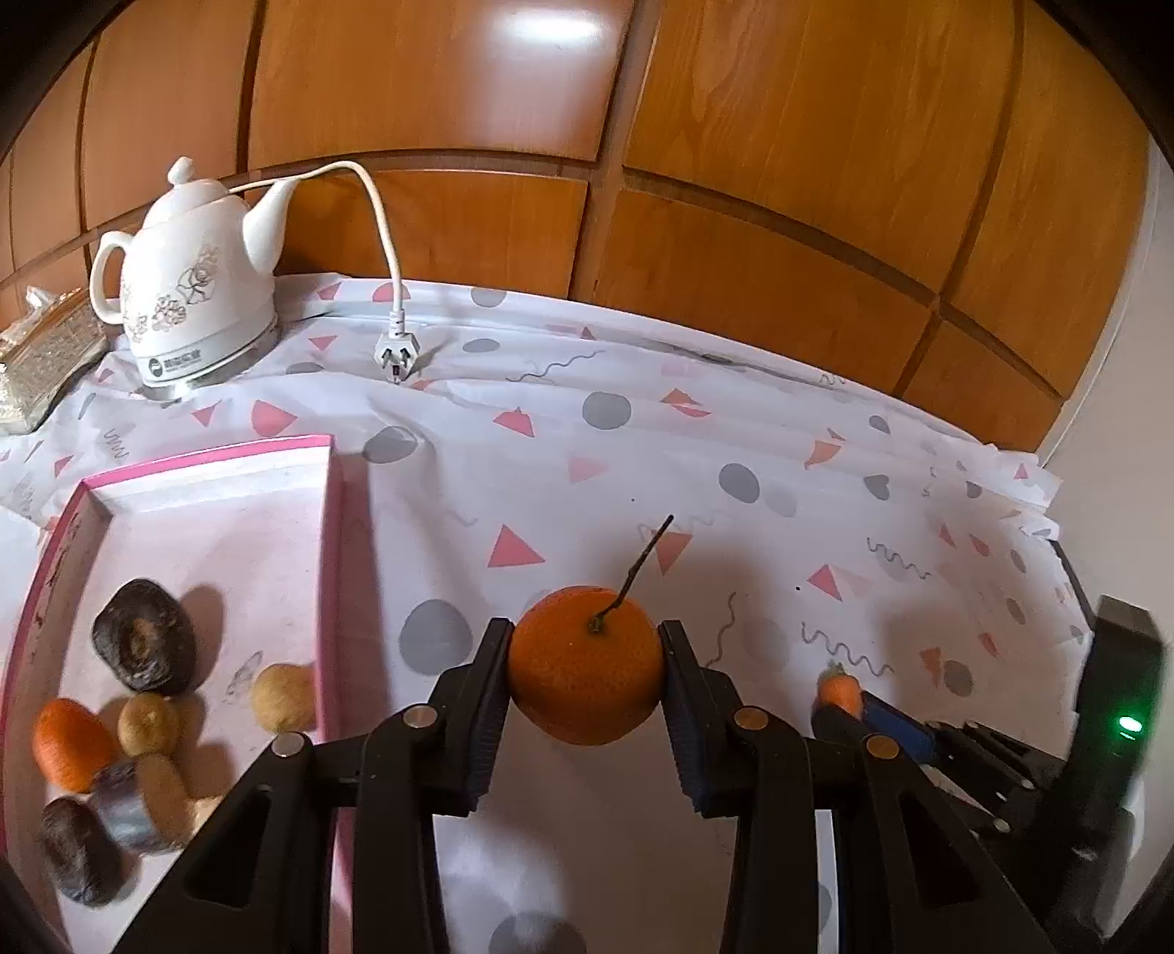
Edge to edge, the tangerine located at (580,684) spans 36 mm.
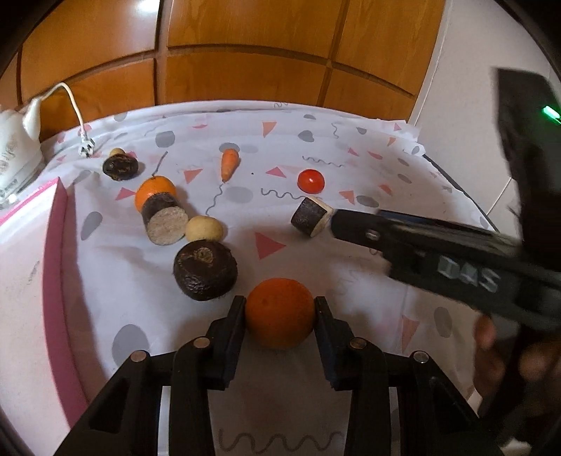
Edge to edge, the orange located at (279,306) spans 35 mm.
